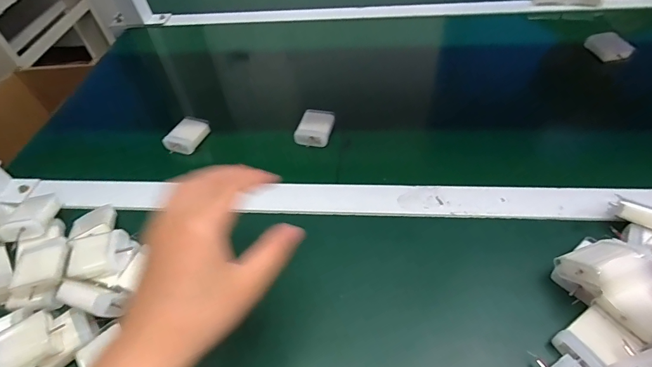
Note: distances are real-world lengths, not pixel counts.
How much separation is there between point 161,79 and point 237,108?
1153mm

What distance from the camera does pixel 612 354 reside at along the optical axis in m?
0.278

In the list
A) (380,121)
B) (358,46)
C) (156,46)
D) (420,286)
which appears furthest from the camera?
(380,121)

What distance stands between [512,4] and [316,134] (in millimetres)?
480

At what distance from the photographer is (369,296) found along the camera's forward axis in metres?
0.398

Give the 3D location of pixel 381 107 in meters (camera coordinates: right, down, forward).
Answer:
(0.238, -0.325, 1.587)

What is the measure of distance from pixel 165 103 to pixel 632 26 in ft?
3.683

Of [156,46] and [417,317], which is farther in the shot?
[156,46]

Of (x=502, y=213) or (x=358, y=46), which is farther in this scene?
(x=358, y=46)

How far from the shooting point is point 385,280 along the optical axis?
39.9 cm

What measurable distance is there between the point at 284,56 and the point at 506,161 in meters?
1.049

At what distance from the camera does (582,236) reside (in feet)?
1.142

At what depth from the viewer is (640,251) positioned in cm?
28.7

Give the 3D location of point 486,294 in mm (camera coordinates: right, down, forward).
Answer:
(155, 108, 358)

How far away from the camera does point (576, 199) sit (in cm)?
38.5

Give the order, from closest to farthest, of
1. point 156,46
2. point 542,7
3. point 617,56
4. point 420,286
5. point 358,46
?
point 420,286 → point 617,56 → point 542,7 → point 156,46 → point 358,46

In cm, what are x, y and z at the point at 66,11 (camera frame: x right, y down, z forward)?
(-123.7, -81.9, 176.9)

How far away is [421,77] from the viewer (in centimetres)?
143.2

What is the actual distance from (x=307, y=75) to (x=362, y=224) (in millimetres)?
1396

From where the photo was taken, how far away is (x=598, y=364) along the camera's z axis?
0.271m

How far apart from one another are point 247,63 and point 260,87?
128 millimetres

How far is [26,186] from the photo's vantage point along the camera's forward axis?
470 mm
